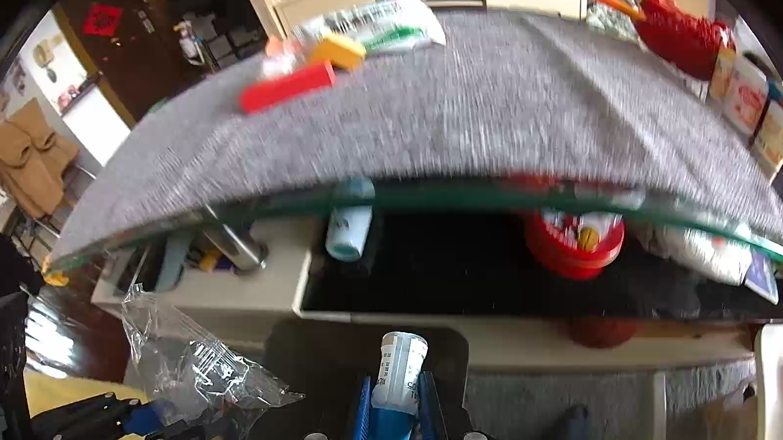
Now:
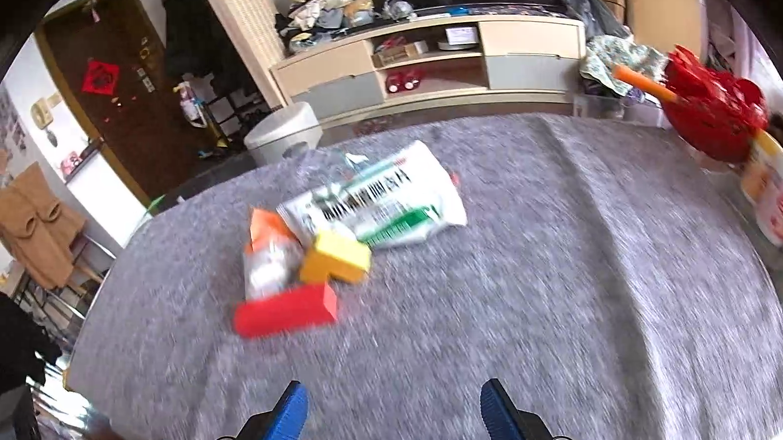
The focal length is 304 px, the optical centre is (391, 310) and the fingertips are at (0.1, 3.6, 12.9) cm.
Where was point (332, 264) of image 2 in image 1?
[335, 51]
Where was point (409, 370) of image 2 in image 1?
[393, 93]
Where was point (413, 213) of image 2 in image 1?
[404, 29]
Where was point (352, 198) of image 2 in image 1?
[356, 19]
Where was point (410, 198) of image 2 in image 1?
[402, 21]
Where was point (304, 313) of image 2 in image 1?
[304, 81]
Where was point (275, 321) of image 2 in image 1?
[277, 92]
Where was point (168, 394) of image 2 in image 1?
[155, 182]
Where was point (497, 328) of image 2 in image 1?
[470, 76]
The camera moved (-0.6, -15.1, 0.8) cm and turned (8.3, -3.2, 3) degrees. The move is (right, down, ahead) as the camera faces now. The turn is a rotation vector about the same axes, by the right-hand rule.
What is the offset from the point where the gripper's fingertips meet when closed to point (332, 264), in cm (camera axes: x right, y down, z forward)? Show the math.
In image 1: (335, 51)
Lens distortion: too large to triangulate
Depth ≈ 20.1 cm
Right of the camera = (x - centre x) × depth / focal length = (332 - 391) × 20.1 / 304 = -3.9 cm
Down from the camera = (y - centre y) × depth / focal length = (264 - 310) × 20.1 / 304 = -3.0 cm
From the fingertips = (right, down, depth) - fingertips = (-3.9, -3.0, 20.1) - (0.1, 3.6, 12.9) = (-4.0, -6.6, 7.2) cm
Between the fingers? no
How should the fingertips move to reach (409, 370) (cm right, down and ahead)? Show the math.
In image 1: (393, 93)
Lens distortion: too large to triangulate
Depth ≈ 17.0 cm
Right of the camera = (x - centre x) × depth / focal length = (409 - 391) × 17.0 / 304 = 1.0 cm
Down from the camera = (y - centre y) × depth / focal length = (370 - 310) × 17.0 / 304 = 3.4 cm
From the fingertips = (right, down, depth) - fingertips = (1.0, 3.4, 17.0) - (0.1, 3.6, 12.9) = (0.9, -0.2, 4.1) cm
Between the fingers? no
